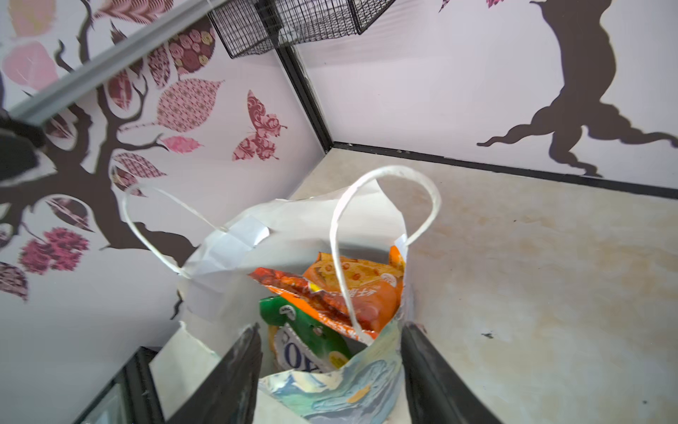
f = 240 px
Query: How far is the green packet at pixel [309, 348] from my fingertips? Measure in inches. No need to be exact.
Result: 6 in
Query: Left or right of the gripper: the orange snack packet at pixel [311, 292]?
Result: Left
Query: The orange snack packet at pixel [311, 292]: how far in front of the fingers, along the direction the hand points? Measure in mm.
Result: 90 mm
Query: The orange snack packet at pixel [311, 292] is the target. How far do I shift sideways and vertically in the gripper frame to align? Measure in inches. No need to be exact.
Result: Left by 1 in and down by 3 in
